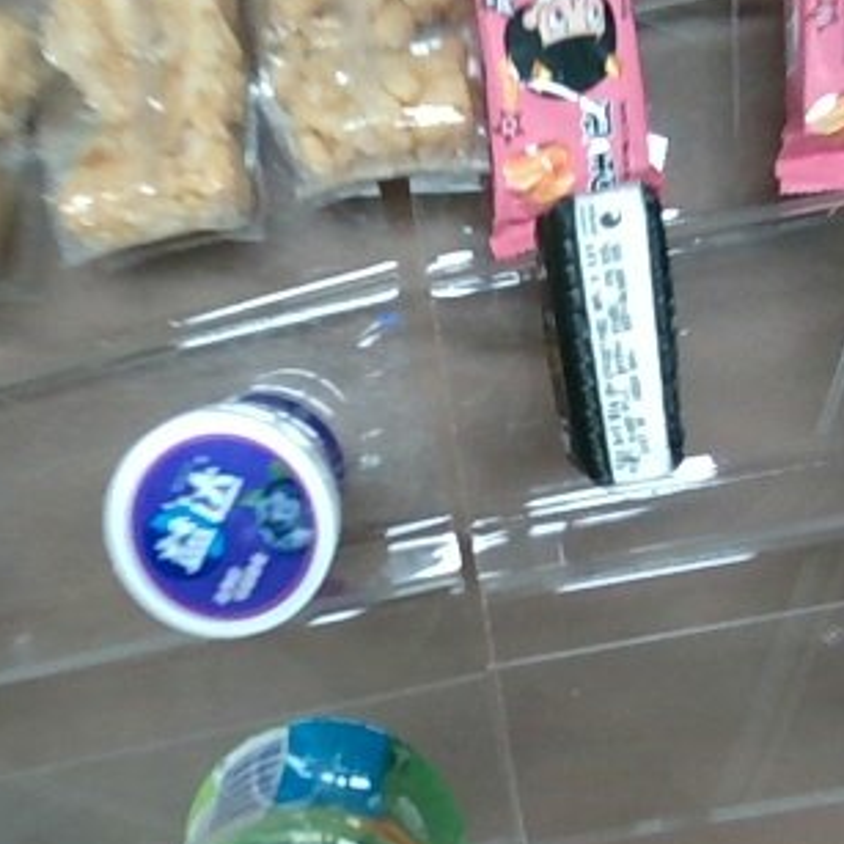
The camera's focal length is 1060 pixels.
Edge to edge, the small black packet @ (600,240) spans 0.032 metres.
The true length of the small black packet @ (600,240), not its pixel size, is 0.072 metres.
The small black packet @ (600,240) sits 0.259 metres from the camera.
